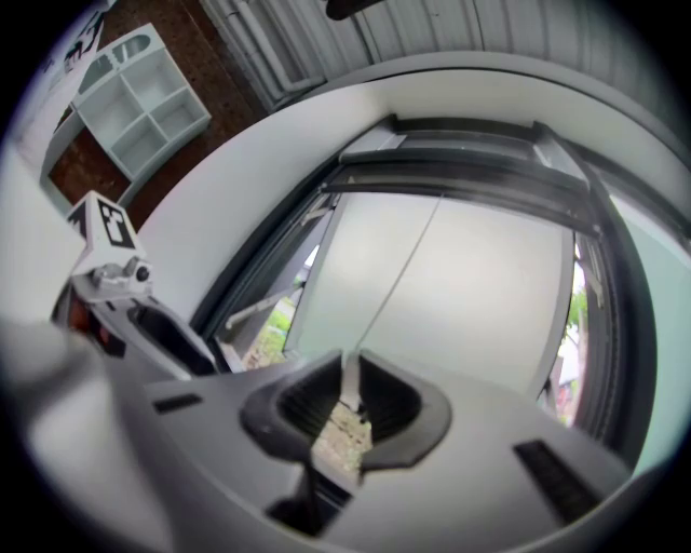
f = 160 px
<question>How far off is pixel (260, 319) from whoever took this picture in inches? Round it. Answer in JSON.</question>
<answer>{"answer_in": 22}</answer>
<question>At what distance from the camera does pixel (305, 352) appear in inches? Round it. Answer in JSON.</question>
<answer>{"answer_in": 23}</answer>
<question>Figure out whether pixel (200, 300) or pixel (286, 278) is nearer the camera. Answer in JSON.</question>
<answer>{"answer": "pixel (200, 300)"}</answer>
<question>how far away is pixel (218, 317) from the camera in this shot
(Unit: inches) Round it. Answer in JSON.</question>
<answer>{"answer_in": 14}</answer>
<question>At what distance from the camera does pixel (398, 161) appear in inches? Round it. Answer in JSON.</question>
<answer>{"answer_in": 18}</answer>
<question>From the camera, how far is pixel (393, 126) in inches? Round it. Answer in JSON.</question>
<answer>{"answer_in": 34}</answer>
